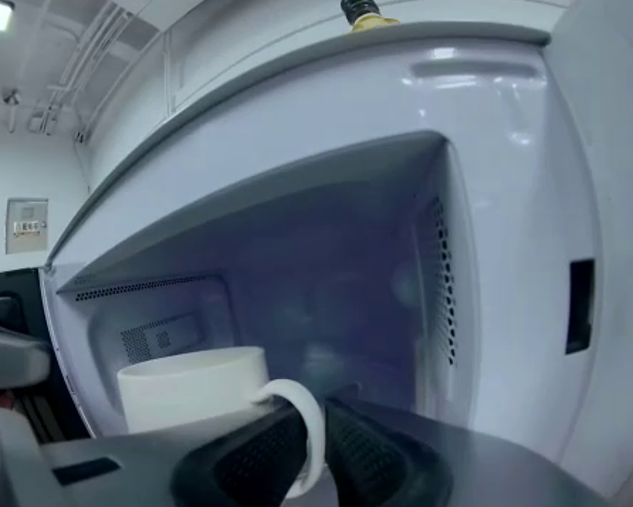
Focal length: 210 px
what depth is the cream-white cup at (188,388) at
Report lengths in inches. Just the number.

3.0

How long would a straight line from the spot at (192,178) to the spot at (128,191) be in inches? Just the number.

1.5

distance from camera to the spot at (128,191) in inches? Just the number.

2.7

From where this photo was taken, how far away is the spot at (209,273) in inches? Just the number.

13.0

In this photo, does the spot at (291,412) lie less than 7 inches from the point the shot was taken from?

yes

